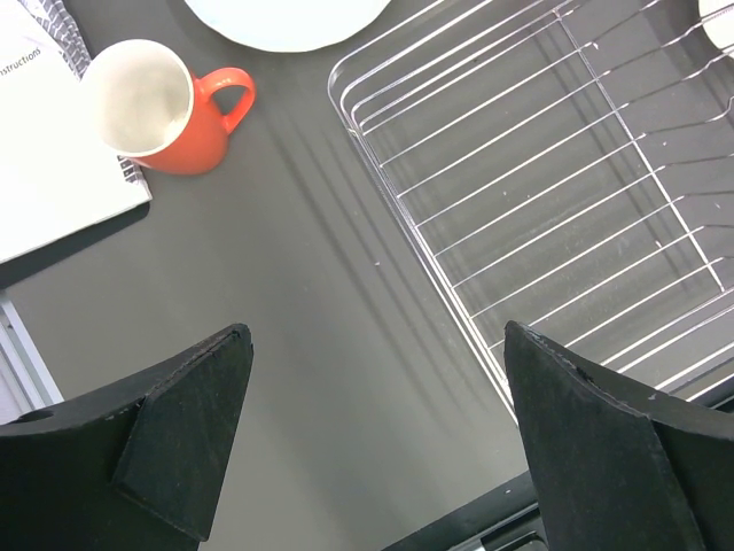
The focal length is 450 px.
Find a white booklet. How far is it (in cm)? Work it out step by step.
Position in the image: (46, 161)
Edge pixels: (75, 22), (75, 232)
Size in pixels = 232 − 22 = 210 px
Actual size ≈ 19.2 cm
Depth = focal length × actual size ÷ size in pixels = 450 × 19.2 ÷ 210 = 41.1 cm
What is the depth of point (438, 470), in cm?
40.1
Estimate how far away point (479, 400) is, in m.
0.400
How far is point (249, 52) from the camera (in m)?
0.410
